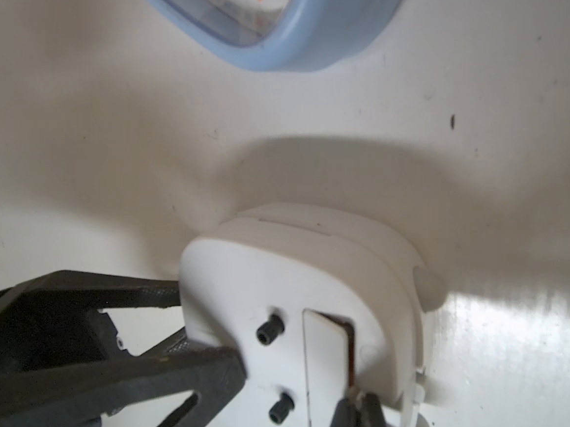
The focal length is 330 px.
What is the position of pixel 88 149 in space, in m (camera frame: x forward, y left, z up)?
(0.207, 0.103, 0.032)

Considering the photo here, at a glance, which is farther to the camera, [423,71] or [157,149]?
[157,149]

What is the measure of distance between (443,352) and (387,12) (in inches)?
4.20

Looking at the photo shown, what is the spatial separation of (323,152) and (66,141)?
170 millimetres

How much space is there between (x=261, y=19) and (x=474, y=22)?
0.06 metres

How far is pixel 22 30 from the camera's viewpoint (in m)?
0.21

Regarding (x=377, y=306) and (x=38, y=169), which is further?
(x=38, y=169)

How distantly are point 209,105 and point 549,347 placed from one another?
0.15 meters

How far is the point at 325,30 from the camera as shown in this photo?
0.08m

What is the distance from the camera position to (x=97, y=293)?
0.16 meters

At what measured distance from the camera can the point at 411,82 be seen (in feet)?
0.31

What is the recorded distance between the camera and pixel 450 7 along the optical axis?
0.08 meters

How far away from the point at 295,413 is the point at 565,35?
0.432 feet

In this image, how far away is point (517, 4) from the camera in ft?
0.24

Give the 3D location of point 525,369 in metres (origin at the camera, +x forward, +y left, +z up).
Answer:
(0.095, -0.081, -0.049)

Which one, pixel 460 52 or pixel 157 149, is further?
pixel 157 149

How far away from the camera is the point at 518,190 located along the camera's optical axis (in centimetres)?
8.4

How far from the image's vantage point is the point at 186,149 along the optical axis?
0.516 feet

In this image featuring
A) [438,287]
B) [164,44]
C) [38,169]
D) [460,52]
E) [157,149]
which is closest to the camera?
[460,52]

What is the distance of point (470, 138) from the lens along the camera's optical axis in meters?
0.09

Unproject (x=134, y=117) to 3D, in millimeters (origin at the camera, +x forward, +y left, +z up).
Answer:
(174, 67, 41)

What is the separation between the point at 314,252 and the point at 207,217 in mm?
79

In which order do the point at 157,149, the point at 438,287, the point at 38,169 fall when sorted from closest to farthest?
1. the point at 438,287
2. the point at 157,149
3. the point at 38,169
